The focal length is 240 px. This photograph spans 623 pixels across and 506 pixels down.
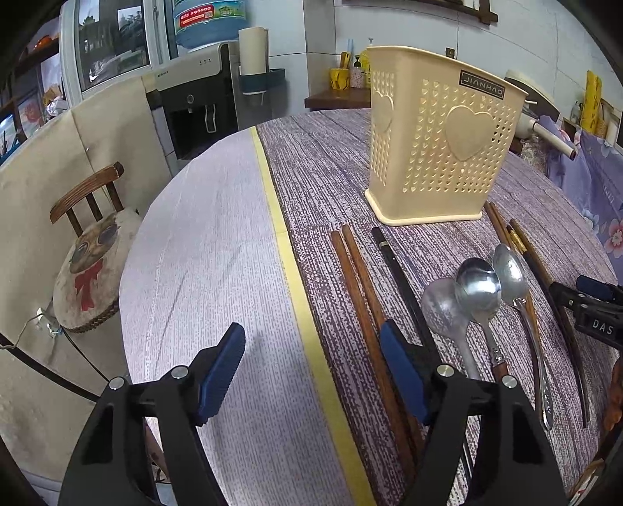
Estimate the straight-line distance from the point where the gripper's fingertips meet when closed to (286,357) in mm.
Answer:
28

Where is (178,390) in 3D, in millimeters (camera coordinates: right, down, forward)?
(-44, 42, 61)

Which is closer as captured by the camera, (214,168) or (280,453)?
(280,453)

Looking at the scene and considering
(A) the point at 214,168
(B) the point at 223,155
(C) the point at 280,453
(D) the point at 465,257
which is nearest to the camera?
(C) the point at 280,453

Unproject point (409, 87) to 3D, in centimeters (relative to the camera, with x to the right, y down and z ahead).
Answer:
(6.3, -11.3, 11.5)

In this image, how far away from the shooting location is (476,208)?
0.21 m

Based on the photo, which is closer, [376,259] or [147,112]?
[376,259]

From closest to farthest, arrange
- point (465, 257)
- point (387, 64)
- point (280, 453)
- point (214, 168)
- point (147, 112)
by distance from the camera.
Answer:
point (280, 453) < point (387, 64) < point (465, 257) < point (214, 168) < point (147, 112)

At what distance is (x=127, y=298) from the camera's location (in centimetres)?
16.4

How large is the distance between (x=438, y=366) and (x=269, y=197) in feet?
0.73

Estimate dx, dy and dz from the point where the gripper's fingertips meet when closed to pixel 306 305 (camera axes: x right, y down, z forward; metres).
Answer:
(-0.004, -0.006, 0.028)

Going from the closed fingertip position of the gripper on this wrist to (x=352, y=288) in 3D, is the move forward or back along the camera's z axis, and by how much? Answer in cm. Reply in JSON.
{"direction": "forward", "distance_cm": 3.4}

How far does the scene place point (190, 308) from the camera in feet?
0.52

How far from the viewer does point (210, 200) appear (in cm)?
25.0

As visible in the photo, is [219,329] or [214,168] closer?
[219,329]

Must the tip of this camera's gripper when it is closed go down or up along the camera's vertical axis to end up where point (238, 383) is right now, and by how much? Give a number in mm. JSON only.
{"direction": "down", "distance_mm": 37}

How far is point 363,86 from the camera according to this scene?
0.84 metres

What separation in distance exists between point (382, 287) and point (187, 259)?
16.3 centimetres

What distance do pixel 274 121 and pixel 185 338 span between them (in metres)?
0.48

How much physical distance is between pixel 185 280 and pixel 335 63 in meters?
1.18

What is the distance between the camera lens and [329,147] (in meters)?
0.33

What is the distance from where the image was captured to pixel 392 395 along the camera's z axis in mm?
114

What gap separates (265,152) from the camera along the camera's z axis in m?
0.32

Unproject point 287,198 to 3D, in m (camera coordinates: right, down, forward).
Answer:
(-0.026, -0.066, 0.243)

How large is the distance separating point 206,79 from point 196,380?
0.79 meters

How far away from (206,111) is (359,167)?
2.133ft

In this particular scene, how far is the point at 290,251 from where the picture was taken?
19.1 cm
